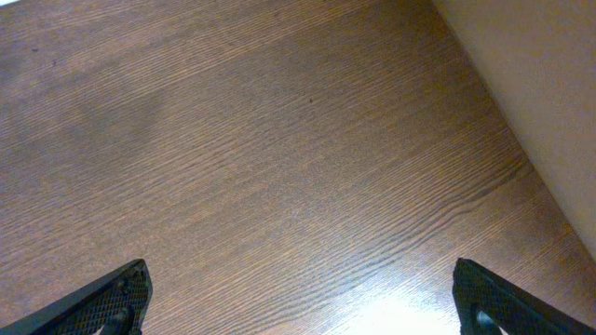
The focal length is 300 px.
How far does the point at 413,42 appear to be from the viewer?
1.219 feet

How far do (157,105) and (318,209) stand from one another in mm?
199

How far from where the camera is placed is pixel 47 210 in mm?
280

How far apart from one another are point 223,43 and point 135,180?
0.577ft

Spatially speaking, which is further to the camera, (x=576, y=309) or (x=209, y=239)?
(x=576, y=309)

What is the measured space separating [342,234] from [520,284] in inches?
8.11

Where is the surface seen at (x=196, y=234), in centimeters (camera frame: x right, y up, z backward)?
(-9.6, -6.7, -29.3)

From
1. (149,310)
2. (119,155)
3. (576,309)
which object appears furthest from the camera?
(576,309)

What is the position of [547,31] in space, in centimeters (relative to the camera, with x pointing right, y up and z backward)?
(24.3, 13.0, -28.9)

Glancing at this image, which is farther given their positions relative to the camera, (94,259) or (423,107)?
(423,107)

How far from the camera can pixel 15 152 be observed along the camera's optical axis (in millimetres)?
286

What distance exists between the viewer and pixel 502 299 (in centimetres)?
7.0

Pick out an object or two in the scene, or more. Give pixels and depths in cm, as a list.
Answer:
- brown table [278,159]: 31.9 cm

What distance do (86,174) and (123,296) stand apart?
0.261 meters

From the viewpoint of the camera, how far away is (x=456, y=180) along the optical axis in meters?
0.341

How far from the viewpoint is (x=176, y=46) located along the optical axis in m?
0.329

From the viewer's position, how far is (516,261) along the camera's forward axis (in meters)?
0.331

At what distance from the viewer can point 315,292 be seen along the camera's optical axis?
0.296m
